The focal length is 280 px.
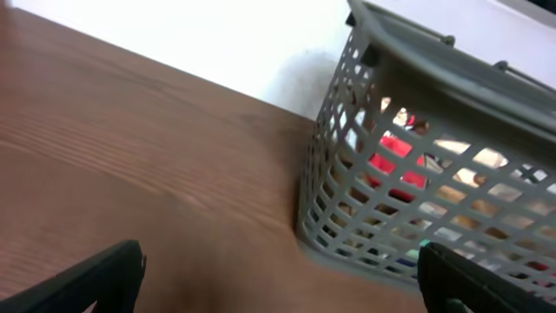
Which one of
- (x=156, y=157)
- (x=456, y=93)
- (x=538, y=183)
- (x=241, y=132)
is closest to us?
(x=456, y=93)

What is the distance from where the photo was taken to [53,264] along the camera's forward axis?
26.6 centimetres

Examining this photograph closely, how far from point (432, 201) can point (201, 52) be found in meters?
0.541

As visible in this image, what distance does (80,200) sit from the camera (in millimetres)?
323

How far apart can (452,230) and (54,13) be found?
0.822m

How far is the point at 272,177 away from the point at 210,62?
320 mm

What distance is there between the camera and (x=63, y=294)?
0.064m

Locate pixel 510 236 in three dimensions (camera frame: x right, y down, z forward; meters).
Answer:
(0.234, 0.081, 0.283)

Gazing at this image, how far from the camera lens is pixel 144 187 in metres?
0.368

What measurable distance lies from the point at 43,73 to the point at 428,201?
1.966 ft

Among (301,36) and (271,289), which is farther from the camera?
(301,36)

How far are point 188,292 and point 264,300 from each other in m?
0.083

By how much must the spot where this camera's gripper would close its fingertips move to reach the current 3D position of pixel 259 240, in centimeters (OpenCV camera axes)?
(-2.6, 7.5, 27.4)

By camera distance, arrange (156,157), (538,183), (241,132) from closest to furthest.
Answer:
(538,183) < (156,157) < (241,132)

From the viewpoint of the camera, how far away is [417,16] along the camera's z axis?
1.778 feet

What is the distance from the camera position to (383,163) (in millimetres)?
260

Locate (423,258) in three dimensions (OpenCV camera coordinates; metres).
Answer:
(0.047, 0.033, 0.092)

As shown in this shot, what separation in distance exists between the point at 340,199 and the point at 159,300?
0.207 m

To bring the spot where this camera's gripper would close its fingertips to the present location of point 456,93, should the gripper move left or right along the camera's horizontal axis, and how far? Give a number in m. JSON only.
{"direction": "right", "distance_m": 0.114}

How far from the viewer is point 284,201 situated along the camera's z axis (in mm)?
441

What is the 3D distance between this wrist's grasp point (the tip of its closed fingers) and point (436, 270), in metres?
0.049

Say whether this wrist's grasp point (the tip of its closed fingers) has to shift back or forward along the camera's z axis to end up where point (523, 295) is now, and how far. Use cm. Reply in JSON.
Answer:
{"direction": "back", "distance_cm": 3.6}

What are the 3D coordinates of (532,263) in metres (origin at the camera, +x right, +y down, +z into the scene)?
(0.292, 0.122, 0.322)

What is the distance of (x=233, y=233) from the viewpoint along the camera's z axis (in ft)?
1.193

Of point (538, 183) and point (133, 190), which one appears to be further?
point (133, 190)

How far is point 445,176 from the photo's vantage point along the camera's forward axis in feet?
0.777

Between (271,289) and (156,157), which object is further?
(156,157)
